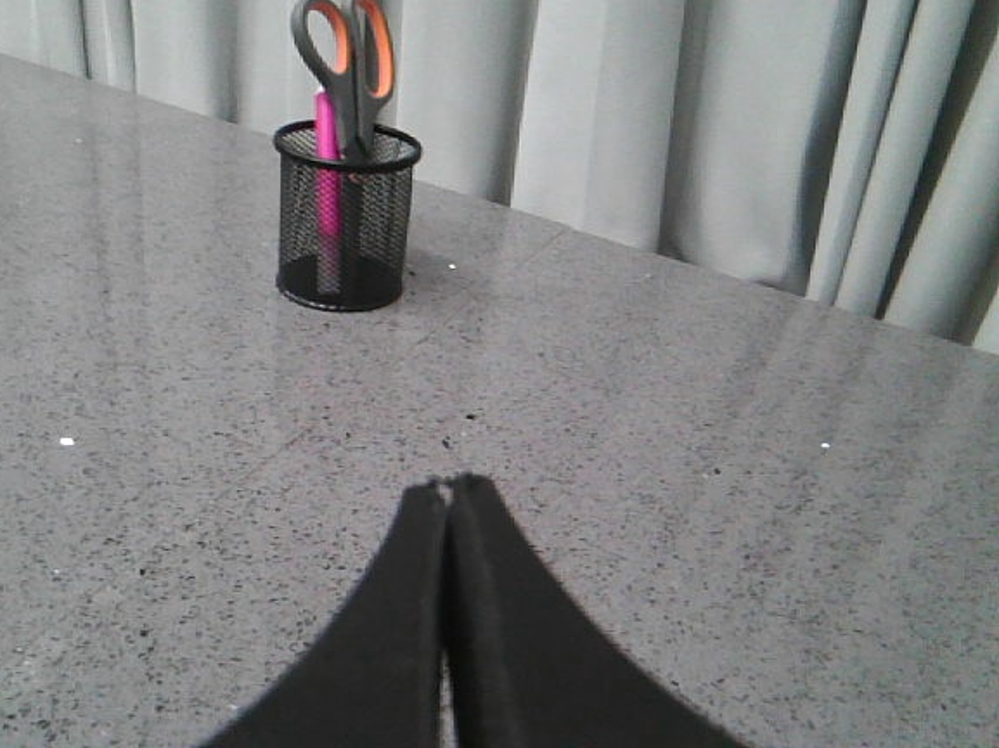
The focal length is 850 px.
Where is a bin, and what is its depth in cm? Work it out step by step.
Position in the image: (345, 217)
Edges: (280, 214), (407, 220)
Apparent span = √((407 − 280)² + (220 − 214)²) = 127 px
Physical span ≈ 7.7 cm
Distance = focal length × physical span / apparent span = 850 × 7.7 / 127 = 51.5 cm
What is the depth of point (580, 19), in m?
0.642
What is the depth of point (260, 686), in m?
0.284
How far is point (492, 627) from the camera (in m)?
0.077
